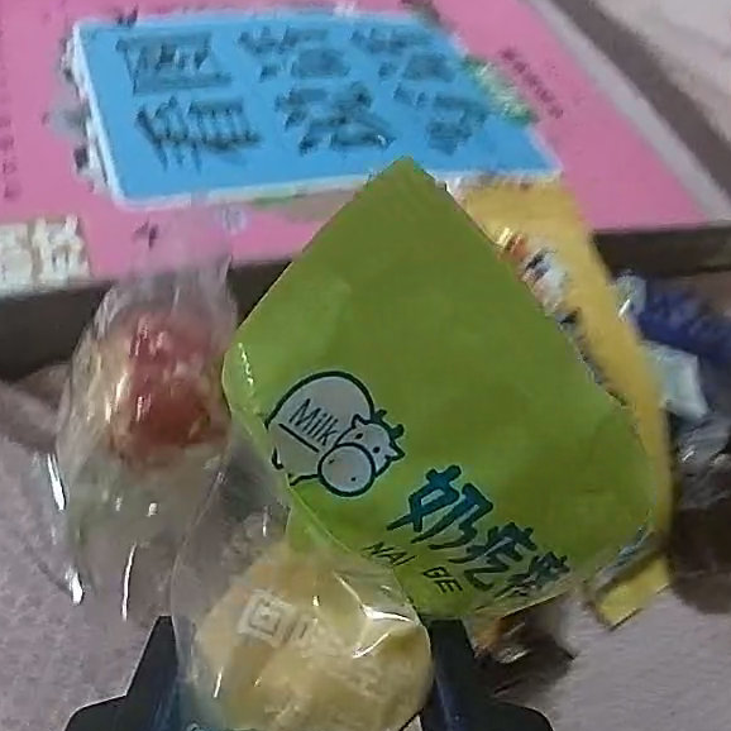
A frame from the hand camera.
The real width of the green-wrapped snack located at column 428, row 415 is roughly 4 cm.
